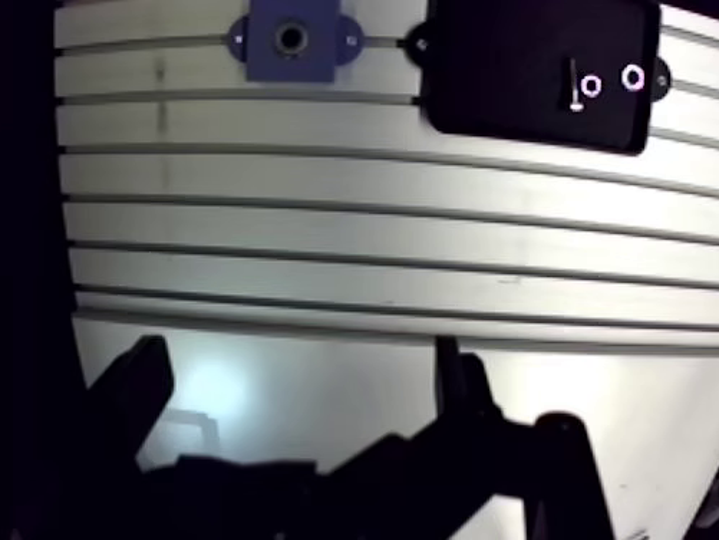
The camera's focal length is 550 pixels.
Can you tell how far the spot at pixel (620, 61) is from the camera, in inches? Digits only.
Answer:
16.8
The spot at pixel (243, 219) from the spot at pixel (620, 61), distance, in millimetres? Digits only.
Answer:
378
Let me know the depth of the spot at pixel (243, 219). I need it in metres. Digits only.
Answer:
0.510
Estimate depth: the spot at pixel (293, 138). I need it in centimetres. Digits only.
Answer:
48.0
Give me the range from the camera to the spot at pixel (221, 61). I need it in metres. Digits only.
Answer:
0.457
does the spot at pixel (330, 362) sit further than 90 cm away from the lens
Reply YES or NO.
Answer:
NO
